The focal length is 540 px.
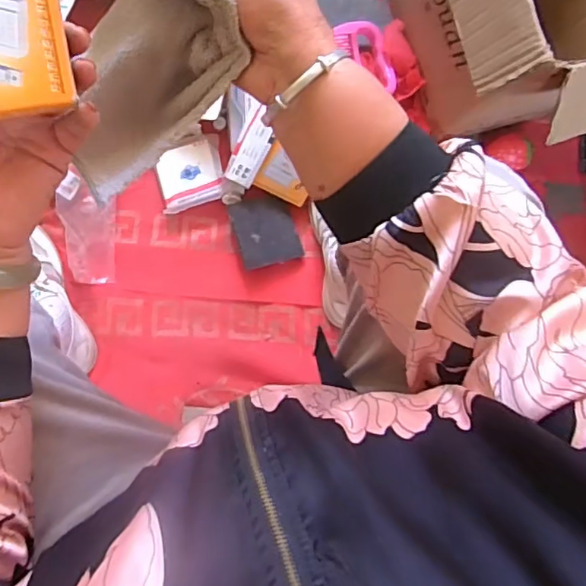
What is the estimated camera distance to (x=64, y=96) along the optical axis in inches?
9.36

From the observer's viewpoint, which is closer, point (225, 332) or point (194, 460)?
point (194, 460)

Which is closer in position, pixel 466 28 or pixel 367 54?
pixel 466 28

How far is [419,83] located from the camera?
31.84 inches

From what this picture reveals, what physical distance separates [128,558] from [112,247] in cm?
58.7

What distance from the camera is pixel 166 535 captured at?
0.917 ft

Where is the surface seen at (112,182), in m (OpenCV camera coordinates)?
(-0.127, -0.078, 0.359)

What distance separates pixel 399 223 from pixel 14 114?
0.208 metres

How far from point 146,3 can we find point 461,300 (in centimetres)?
25.7

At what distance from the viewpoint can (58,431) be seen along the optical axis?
0.378 m

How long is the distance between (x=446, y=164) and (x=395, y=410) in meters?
0.140

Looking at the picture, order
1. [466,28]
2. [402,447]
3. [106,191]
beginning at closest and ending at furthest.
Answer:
[402,447]
[106,191]
[466,28]

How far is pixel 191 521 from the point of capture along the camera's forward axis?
0.284 meters

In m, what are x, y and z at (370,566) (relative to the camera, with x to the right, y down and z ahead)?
(0.027, 0.101, 0.233)

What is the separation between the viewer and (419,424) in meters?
0.296

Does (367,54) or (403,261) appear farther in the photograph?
(367,54)

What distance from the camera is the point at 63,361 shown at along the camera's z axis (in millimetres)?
436

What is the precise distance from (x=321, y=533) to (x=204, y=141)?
2.098 ft

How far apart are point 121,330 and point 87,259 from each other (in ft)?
0.376

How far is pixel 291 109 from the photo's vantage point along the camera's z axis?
1.006 ft

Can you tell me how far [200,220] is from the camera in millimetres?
805

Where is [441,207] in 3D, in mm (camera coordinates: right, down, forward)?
(78, -49, 299)

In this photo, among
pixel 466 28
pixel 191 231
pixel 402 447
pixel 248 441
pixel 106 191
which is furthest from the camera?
pixel 191 231
